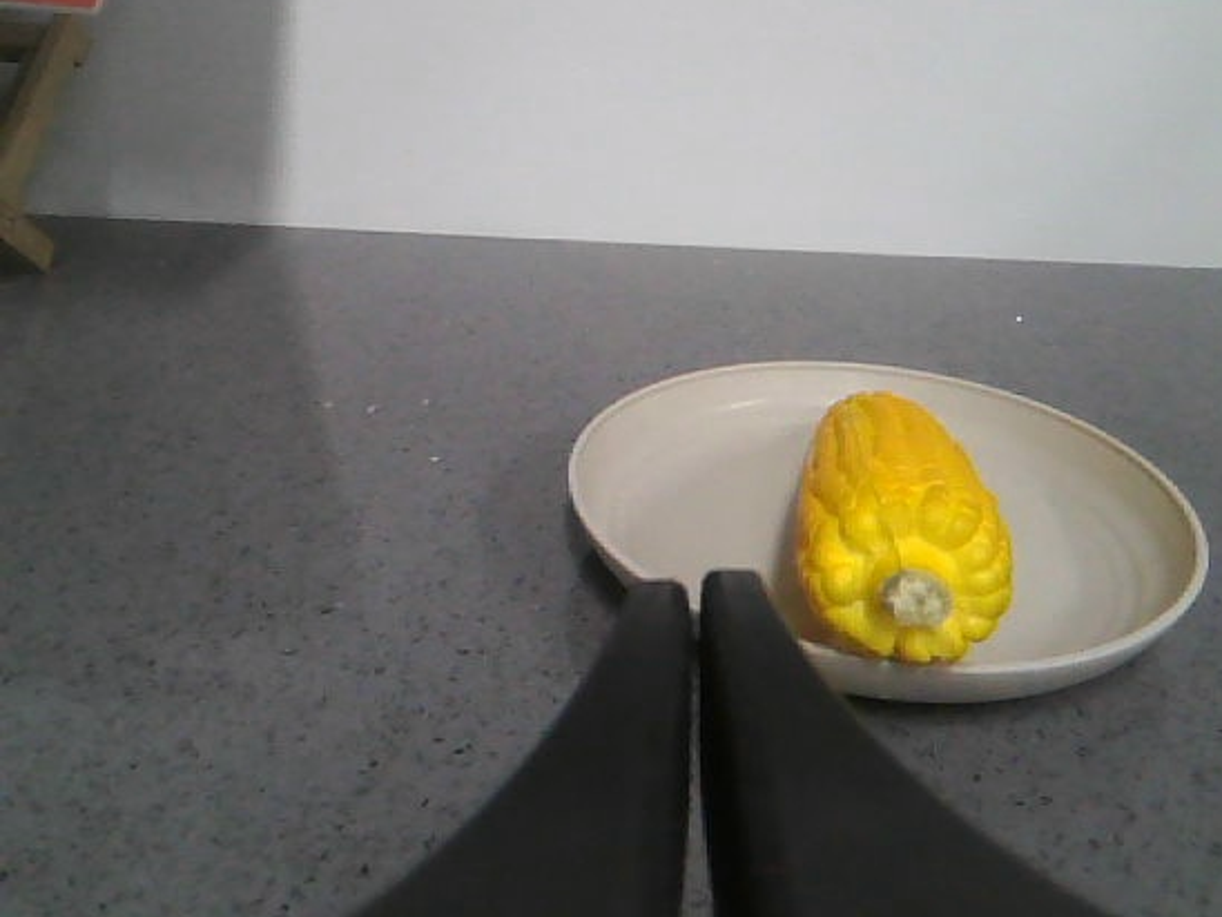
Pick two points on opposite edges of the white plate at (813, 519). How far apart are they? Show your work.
Real span ~ 18.6 cm
Opposite edges: (568, 479), (1200, 584)
Span in the image = sqrt((1200 - 568)**2 + (584 - 479)**2) = 641 px
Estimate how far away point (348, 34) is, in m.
0.651
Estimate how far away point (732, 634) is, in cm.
9.9
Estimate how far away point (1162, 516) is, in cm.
35.9
